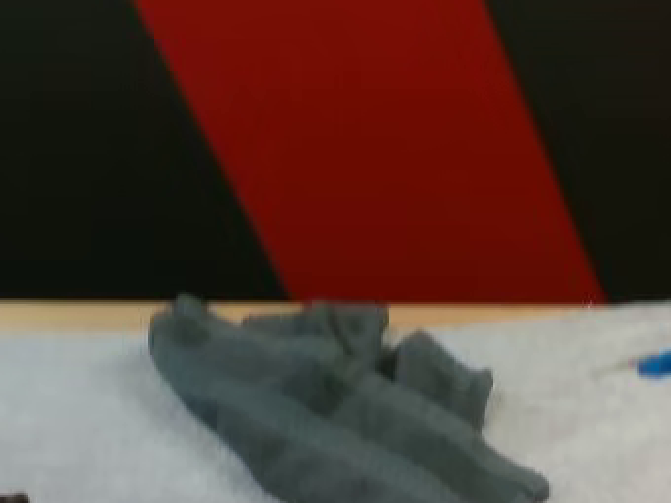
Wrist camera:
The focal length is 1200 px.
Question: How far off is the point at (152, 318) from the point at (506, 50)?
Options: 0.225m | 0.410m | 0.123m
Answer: 0.410m

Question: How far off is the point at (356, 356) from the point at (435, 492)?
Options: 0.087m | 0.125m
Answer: 0.125m

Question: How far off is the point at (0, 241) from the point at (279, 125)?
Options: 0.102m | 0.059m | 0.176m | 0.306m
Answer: 0.306m

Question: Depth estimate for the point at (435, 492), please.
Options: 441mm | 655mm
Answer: 655mm

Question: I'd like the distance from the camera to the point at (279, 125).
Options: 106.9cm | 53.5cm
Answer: 106.9cm

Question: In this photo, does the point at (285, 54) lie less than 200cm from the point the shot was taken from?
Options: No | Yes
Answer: Yes

